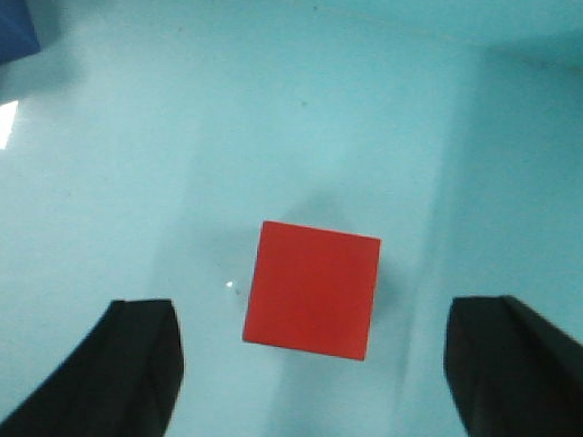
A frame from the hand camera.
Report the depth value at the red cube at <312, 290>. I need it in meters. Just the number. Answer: 0.159
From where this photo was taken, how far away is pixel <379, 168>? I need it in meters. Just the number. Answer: 0.200
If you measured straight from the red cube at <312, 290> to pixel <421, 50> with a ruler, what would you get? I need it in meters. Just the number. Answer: 0.105
